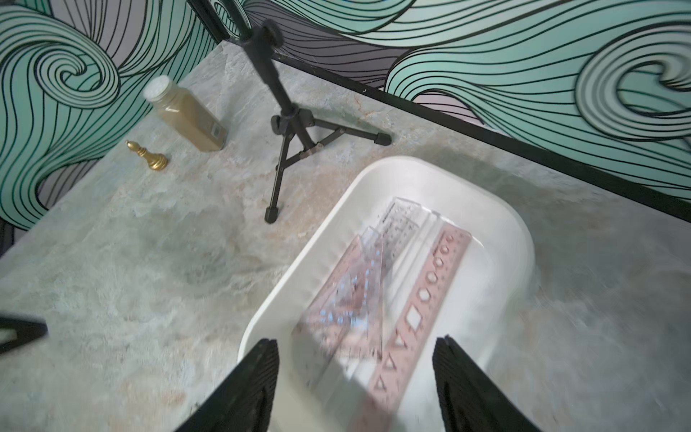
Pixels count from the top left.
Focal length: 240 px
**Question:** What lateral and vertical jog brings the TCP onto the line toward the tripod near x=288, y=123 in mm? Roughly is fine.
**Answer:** Left by 79 millimetres and up by 48 millimetres.

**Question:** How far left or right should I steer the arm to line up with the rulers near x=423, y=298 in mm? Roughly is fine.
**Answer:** Right by 72 millimetres.

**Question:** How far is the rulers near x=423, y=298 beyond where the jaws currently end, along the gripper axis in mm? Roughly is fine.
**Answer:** Roughly 125 millimetres.

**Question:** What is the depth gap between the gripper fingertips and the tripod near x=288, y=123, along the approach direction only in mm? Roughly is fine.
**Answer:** Roughly 242 millimetres.

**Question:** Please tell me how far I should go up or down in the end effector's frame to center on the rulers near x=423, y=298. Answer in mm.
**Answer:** Down by 97 millimetres.

